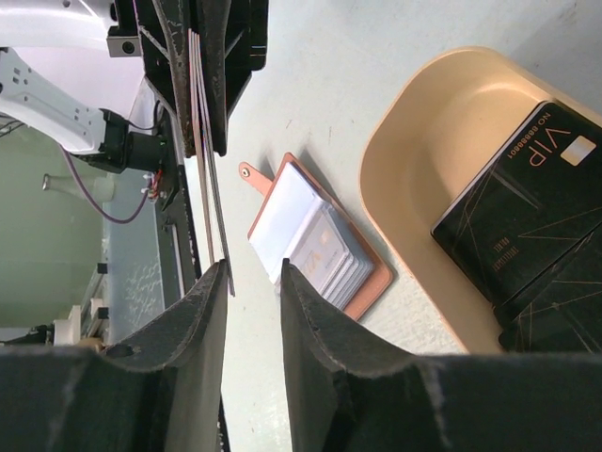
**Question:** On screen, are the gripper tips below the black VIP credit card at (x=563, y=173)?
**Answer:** Yes.

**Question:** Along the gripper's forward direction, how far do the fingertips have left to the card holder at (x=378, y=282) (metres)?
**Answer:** Roughly 0.062 metres.

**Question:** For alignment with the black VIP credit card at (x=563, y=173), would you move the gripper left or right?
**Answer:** Right, no doubt.

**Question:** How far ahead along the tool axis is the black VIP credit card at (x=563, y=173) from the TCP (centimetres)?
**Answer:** 4.8 centimetres more.

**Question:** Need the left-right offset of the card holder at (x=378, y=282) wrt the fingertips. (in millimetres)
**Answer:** 83 millimetres right to line up with the card holder at (x=378, y=282).

